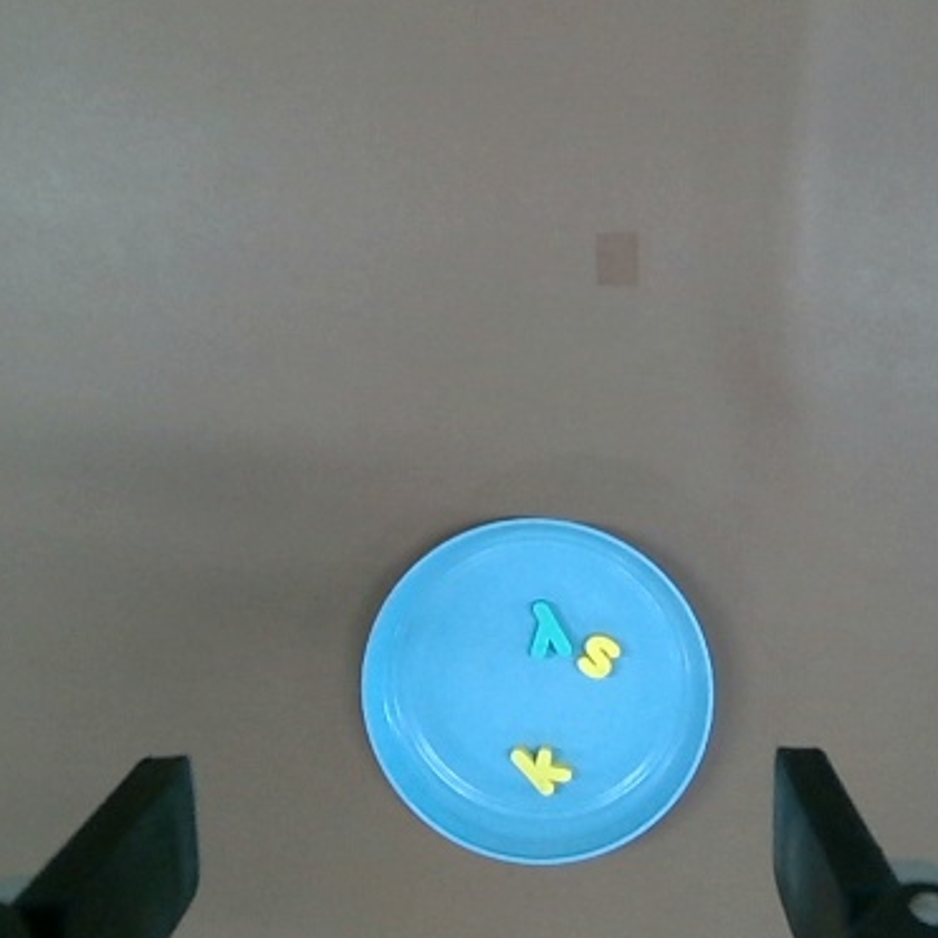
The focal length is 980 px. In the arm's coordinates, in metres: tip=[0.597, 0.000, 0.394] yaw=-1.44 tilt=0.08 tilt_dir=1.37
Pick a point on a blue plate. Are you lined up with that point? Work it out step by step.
Blue plate: at (456, 686)
Going straight down, the gripper lands at: (587, 465)
Error right in the image ≈ -0.077 m
Error up in the image ≈ -0.127 m
Image right, in the arm's axes = (cos(yaw), sin(yaw)) = (cos(-1.44), sin(-1.44)) = (0.130, -0.991)
Image up, in the arm's axes = (-sin(yaw), cos(yaw)) = (0.991, 0.130)
Move = error right * image right + error up * image up = -0.077 * (0.130, -0.991) + (-0.127) * (0.991, 0.130) = (-0.136, 0.060) m
Goal = tip + move = (0.597, 0.000) + (-0.136, 0.060) = (0.461, 0.060) m
Length of the move = sqrt((-0.136)^2 + 0.060^2) = 0.149 m
Lined up (within 0.02 m)? 0.149 >= 0.02, so no
